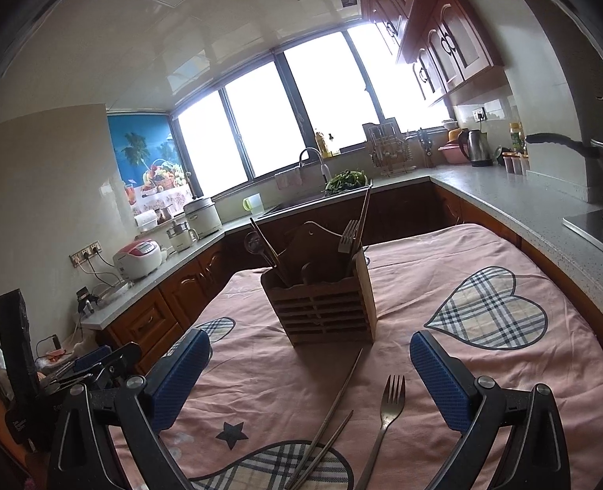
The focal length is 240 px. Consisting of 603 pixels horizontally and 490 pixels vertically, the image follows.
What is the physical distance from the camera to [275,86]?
191.6 centimetres

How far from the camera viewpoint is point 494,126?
0.98 meters

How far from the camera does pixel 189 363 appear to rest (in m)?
0.08

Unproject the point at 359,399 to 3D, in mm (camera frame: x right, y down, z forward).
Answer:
(69, 184, 242)

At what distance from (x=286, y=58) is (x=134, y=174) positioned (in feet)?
5.64

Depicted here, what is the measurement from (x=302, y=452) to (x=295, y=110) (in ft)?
7.46

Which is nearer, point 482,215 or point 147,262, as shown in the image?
point 482,215

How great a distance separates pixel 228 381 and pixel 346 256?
0.27 m

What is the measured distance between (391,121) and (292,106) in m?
0.91

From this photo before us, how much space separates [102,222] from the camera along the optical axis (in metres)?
1.26

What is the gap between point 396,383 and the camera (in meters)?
0.24

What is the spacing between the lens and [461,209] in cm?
80.1

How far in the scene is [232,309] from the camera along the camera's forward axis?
0.57m

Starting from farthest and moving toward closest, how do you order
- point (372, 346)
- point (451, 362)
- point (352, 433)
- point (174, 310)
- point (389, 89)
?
1. point (389, 89)
2. point (174, 310)
3. point (372, 346)
4. point (352, 433)
5. point (451, 362)

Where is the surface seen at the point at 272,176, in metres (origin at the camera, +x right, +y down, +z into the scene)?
(-0.247, -0.589, 2.032)

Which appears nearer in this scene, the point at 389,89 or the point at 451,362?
the point at 451,362

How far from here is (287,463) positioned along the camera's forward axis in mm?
180

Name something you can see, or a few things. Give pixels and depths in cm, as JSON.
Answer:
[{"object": "fork", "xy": [386, 420], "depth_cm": 20.0}, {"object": "wooden holder", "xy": [323, 305], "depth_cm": 33.4}]
